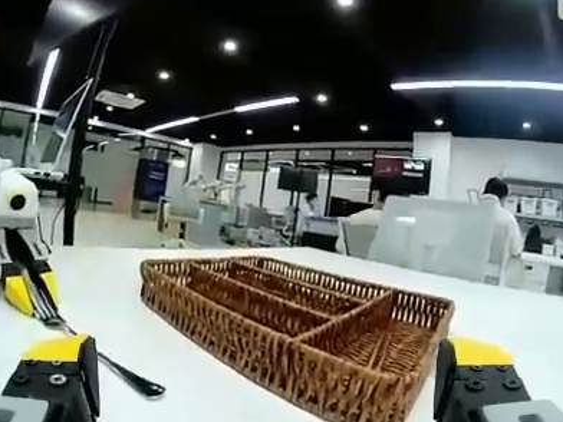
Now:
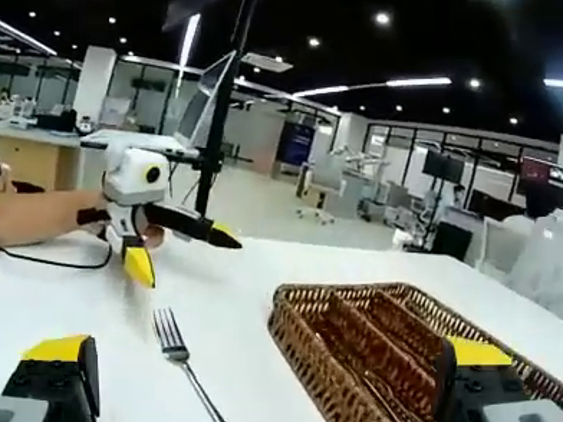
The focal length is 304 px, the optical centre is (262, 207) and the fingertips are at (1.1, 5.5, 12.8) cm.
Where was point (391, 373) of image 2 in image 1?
[254, 309]
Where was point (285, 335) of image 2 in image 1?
[156, 296]
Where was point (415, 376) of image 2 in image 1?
[274, 304]
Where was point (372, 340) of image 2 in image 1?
[232, 290]
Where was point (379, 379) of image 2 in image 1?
[247, 318]
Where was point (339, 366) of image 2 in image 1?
[214, 306]
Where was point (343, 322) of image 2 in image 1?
[205, 285]
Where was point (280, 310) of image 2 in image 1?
[148, 278]
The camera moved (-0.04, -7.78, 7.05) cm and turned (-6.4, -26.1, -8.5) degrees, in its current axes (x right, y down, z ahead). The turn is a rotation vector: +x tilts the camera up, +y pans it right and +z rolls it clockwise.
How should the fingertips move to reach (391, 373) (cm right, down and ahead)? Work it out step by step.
Same point in image 1: (254, 309)
Lens distortion: too large to triangulate
Depth ≈ 25.7 cm
Right of the camera ≈ 13.2 cm
Down from the camera ≈ 17.2 cm
From the fingertips = (right, down, depth) − fingertips = (13.2, 17.2, 25.7) − (1.1, 5.5, 12.8) = (12.1, 11.7, 12.9) cm
Is that point where the fingertips would close? no
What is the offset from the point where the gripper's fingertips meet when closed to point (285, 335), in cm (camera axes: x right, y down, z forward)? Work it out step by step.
Same point in image 1: (156, 296)
Lens distortion: small
With the camera's turn undone = (156, 296) rotated by (6.4, 26.1, 8.5) degrees = (291, 251)
Parallax in y = 251 − 335 = -84 px
Pixels from centre = 251 − 207 = 44 px
Depth = (focal length × move down − pixels from centre × move ahead) / parallax = (304 × (-7.78) − 44 × 7.05) / (-84) = (-2365.12 − 310.2) / (-84) = -2675.32 / (-84) = 31.8 cm
Right of the camera ≈ 2.5 cm
Down from the camera ≈ 14.4 cm
From the fingertips = (right, down, depth) − fingertips = (2.5, 14.4, 31.8) − (1.1, 5.5, 12.8) = (1.4, 8.9, 19.0) cm
Is that point where the fingertips would close? no
